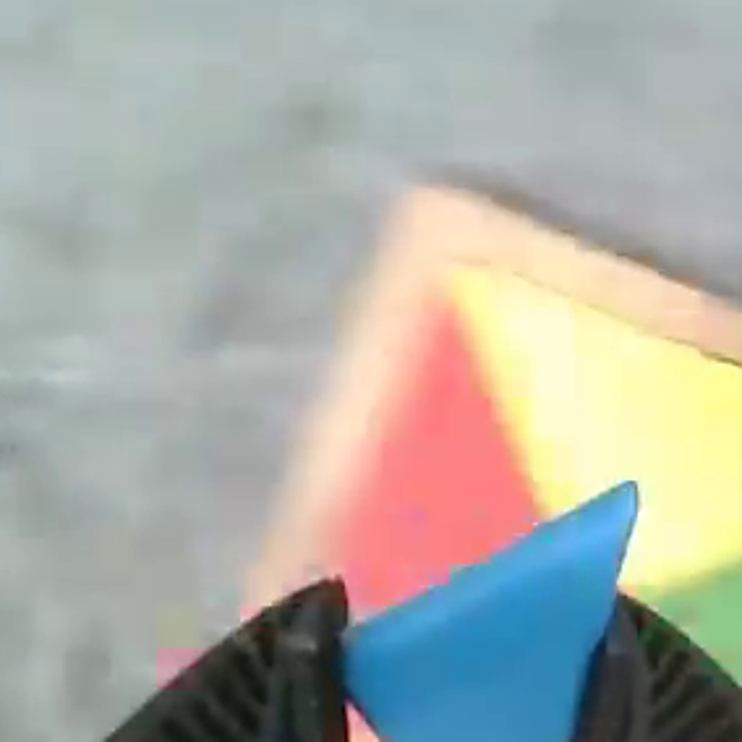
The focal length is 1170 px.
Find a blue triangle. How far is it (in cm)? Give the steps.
Position in the image: (466, 675)
Edge pixels: (351, 632), (579, 699)
Apparent size = √((579 - 351)² + (699 - 632)²) = 238 px
Physical size ≈ 2.5 cm
Depth = focal length × physical size / apparent size = 1170 × 2.5 / 238 = 12.3 cm
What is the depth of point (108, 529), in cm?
22.4
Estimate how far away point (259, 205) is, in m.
0.214
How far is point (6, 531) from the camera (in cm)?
22.5
